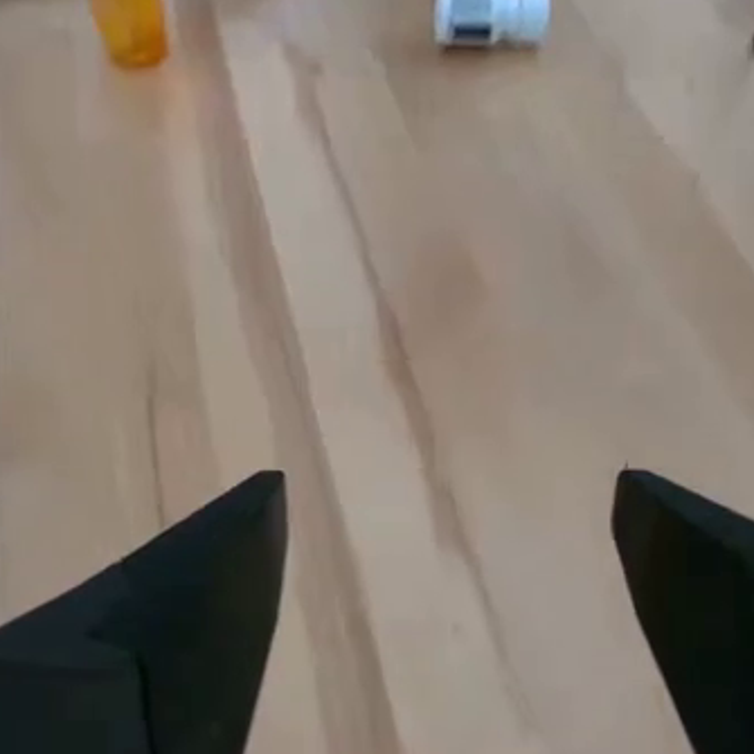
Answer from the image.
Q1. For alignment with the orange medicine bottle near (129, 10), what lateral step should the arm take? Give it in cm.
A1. 15.9cm left, more or less.

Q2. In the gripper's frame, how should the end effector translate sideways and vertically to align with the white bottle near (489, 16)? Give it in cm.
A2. Move 5.5cm right and 10.3cm up.

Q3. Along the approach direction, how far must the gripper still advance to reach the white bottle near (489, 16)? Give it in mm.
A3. 397mm along the approach axis.

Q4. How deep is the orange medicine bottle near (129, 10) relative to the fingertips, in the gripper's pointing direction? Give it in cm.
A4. Around 37.9cm forward.

